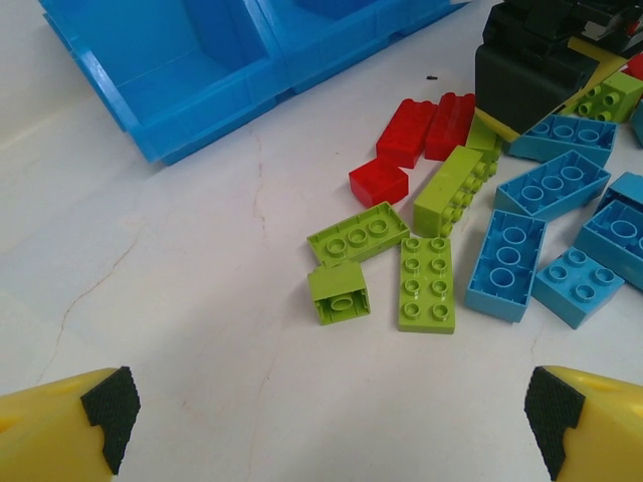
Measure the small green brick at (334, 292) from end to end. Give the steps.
Real size: about 3.0 cm
Edges: (313, 298), (365, 285)
Apparent size = sqrt((365 - 313)^2 + (298 - 285)^2) = 54 px
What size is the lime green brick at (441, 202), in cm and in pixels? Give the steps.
Real size: about 7.1 cm
Edges: (419, 235), (478, 150)
Apparent size = sqrt((478 - 419)^2 + (235 - 150)^2) = 103 px
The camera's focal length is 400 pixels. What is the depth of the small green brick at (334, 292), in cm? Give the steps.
Depth = focal length * real size / apparent size = 400 * 3.0 / 54 = 22.2 cm
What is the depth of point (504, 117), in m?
0.249
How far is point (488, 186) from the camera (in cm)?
29.1
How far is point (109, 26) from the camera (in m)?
0.450
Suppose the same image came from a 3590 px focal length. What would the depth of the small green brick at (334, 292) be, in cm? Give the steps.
Depth = focal length * real size / apparent size = 3590 * 3.0 / 54 = 199.4 cm
